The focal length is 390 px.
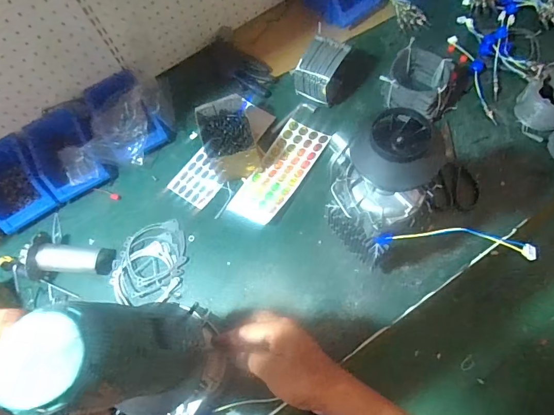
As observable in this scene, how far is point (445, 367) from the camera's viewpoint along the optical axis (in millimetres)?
1293

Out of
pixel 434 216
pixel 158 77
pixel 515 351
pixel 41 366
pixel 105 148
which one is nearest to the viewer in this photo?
pixel 41 366

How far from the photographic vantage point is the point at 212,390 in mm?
472

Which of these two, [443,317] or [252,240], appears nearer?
[252,240]

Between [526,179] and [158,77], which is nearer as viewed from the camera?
[526,179]

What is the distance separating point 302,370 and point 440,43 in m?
0.80

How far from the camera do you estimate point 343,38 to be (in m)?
0.90

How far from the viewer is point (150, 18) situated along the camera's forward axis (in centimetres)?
82.8

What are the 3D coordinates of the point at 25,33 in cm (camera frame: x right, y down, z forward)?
(-46.1, -32.0, 71.4)

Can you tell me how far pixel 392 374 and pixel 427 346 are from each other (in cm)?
15.3

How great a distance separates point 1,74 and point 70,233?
33.1 cm

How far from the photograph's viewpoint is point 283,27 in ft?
3.08

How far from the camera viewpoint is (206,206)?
0.80 metres

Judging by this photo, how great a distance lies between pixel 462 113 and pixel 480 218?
0.22m

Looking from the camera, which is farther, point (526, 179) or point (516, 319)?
point (516, 319)

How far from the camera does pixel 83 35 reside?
30.62 inches

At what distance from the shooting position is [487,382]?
1.25 m

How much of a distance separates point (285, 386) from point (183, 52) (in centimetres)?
81.1

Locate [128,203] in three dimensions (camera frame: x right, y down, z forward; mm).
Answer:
(-316, -10, 832)

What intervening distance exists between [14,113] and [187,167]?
0.38m

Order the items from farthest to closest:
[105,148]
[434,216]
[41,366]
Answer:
[105,148] > [434,216] > [41,366]

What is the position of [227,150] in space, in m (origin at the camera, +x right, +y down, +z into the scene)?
(-0.099, -0.113, 0.779)

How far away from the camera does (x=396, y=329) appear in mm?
1341
